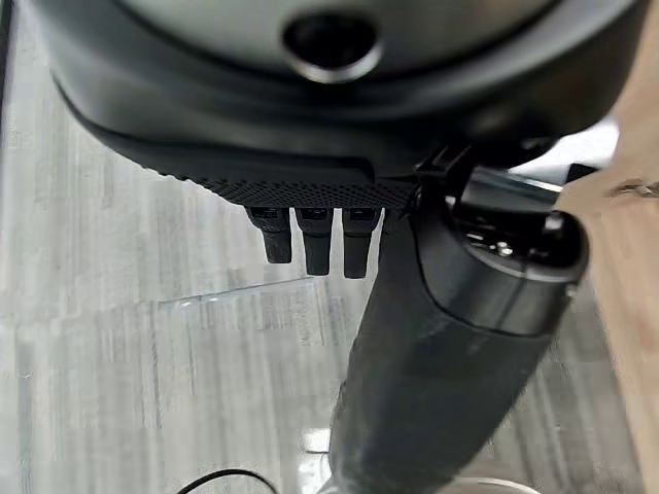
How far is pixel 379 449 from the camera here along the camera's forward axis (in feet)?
0.27

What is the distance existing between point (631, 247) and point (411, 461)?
620 mm

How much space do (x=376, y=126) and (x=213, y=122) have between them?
2.6 centimetres

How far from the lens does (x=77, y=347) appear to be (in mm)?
612

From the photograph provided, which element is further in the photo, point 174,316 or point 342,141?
point 174,316

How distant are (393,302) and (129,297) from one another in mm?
715

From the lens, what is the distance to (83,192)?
2.237 feet

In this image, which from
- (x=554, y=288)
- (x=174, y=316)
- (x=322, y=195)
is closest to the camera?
(x=554, y=288)

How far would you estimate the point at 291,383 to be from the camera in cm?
56.9

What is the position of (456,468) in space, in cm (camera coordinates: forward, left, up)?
(7.9, -2.9, -5.3)

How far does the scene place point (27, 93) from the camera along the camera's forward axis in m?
0.75

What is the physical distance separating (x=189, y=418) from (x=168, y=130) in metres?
0.65

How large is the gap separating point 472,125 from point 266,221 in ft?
0.30

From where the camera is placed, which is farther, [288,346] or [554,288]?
[288,346]

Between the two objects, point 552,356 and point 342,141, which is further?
point 552,356

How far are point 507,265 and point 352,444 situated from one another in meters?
0.07

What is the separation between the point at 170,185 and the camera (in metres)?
0.67

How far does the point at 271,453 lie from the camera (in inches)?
21.59

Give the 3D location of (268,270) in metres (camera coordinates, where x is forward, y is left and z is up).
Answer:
(0.615, 0.149, -0.022)

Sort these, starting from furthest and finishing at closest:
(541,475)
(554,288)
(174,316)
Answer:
(174,316) > (541,475) > (554,288)

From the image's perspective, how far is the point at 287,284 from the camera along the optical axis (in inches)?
23.86

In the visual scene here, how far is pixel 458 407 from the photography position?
0.212 ft

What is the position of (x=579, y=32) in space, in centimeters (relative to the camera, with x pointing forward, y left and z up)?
(3.8, -2.9, 2.8)
